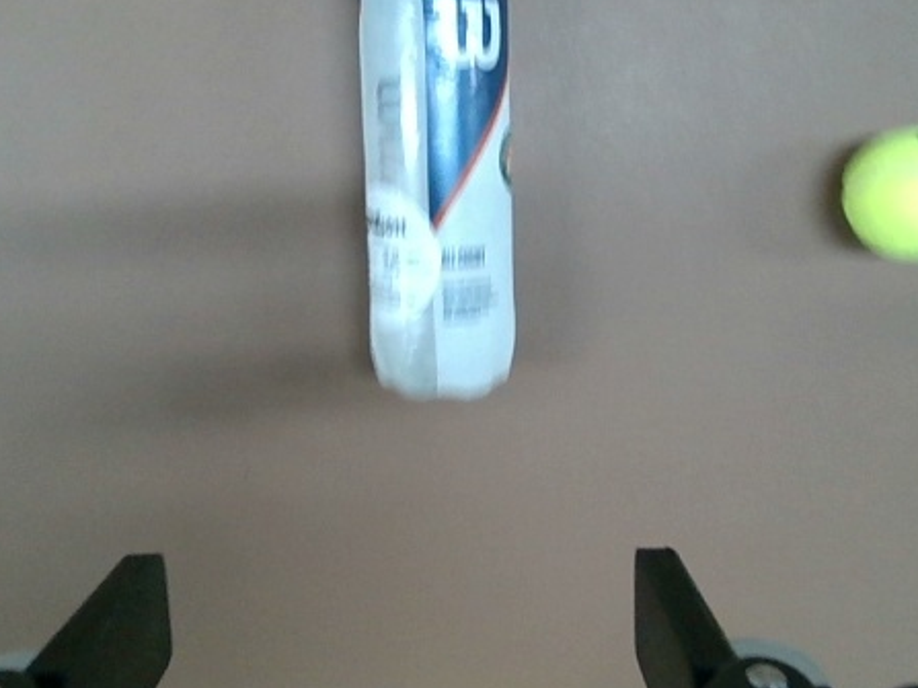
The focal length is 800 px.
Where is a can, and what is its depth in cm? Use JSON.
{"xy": [434, 3], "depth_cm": 34.7}
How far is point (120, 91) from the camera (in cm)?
42.8
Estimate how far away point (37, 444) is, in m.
0.462
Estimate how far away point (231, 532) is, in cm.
47.4
